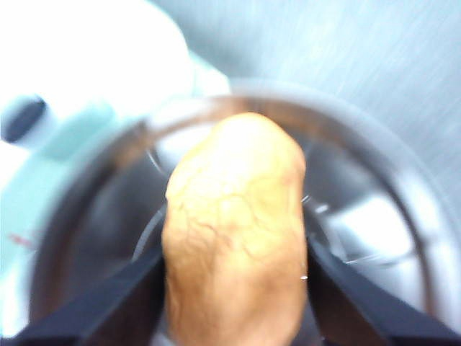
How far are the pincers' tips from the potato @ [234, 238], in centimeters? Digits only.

3.6

